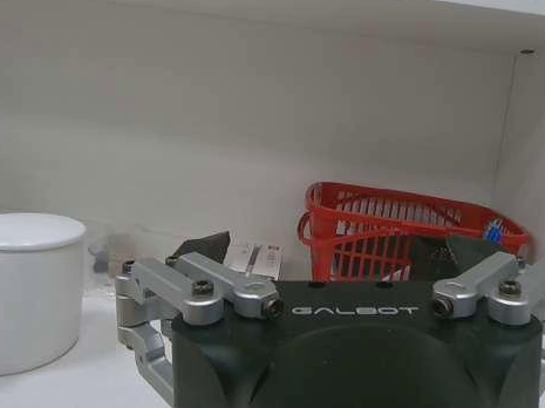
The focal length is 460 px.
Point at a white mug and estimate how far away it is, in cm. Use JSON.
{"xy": [12, 286], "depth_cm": 31.9}
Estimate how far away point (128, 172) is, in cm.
67.1
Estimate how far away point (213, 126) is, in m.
0.659
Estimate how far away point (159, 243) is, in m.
0.632
